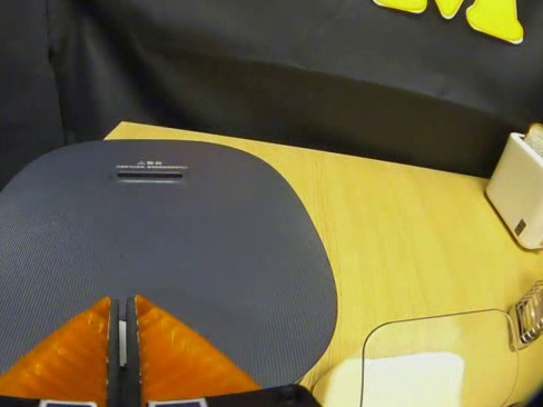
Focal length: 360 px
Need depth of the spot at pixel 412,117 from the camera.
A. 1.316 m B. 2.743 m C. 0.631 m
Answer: C
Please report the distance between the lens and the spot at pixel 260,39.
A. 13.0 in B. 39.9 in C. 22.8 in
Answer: C
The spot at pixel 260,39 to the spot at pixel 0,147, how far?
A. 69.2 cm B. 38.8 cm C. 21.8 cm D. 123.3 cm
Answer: A
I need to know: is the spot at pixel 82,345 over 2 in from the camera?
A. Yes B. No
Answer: A
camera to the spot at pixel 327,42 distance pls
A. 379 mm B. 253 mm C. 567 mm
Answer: C
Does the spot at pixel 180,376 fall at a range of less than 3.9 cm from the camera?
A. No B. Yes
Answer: A
